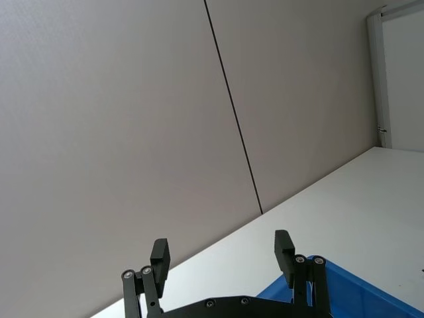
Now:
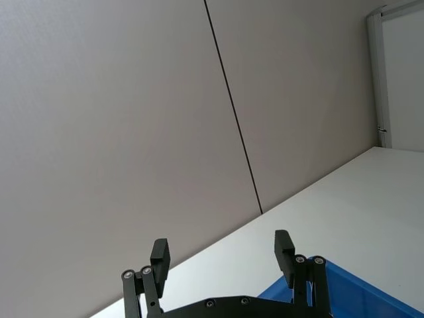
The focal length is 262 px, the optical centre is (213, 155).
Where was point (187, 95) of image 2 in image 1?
[187, 95]
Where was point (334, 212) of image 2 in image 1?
[334, 212]
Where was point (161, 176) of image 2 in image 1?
[162, 176]
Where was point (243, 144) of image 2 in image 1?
[243, 144]
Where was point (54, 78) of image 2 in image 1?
[55, 78]
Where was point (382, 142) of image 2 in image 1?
[382, 142]
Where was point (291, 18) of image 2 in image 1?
[291, 18]
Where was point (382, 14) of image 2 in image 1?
[382, 15]
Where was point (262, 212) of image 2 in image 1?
[262, 213]
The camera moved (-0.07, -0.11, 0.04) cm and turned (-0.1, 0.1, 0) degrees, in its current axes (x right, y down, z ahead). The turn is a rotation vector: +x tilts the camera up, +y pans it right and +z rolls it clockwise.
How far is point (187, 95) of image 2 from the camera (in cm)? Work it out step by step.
Match in image 1: (187, 95)
Lens distortion: small
Without the rotation = (187, 95) rotated by (0.1, -0.1, 0) degrees = (187, 95)
Parallax in x = 187 - 187 = 0 px, too small to triangulate
Estimated depth: about 49.0 cm
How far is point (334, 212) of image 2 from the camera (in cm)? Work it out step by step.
Match in image 1: (334, 212)
Lens distortion: small
Without the rotation = (334, 212) rotated by (0.1, -0.1, 0) degrees = (333, 211)
Parallax in x = 333 - 334 = -1 px, too small to triangulate
Estimated depth: about 53.6 cm
